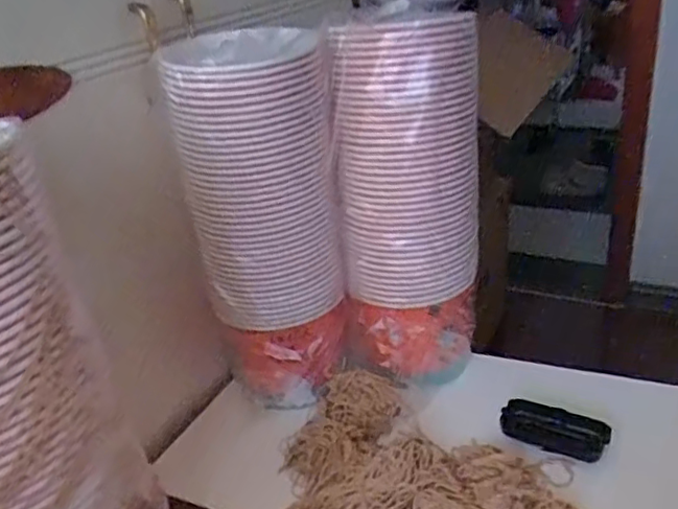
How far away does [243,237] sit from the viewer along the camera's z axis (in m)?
0.714

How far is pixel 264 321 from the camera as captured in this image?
0.749 m

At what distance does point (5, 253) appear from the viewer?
0.376 m

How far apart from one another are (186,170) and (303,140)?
0.417ft

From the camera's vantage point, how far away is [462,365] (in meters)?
0.802

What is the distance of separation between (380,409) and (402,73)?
14.16 inches

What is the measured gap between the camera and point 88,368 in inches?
17.44

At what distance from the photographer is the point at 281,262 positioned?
73.2 centimetres

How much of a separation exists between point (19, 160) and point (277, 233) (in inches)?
13.59

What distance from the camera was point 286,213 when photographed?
69.9cm

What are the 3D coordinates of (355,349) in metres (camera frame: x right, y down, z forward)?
(0.020, 0.117, 0.787)

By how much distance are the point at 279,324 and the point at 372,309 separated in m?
0.111

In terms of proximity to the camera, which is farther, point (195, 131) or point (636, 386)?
point (636, 386)

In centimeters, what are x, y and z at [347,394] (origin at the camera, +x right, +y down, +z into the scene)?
(0.9, 15.8, 72.5)

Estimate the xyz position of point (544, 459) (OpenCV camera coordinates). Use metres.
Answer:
(0.220, 0.219, 0.688)

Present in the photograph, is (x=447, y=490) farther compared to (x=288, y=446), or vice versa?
(x=288, y=446)

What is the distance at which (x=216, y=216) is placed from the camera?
699 millimetres

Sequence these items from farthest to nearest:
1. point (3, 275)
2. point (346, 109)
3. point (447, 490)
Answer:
1. point (346, 109)
2. point (447, 490)
3. point (3, 275)

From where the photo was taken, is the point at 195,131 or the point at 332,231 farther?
the point at 332,231

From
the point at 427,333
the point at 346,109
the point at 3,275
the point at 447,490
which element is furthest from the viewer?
the point at 427,333

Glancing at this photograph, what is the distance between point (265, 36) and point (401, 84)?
14.4cm

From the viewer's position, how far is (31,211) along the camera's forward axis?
0.394m

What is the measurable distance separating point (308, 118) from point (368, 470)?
0.355 meters
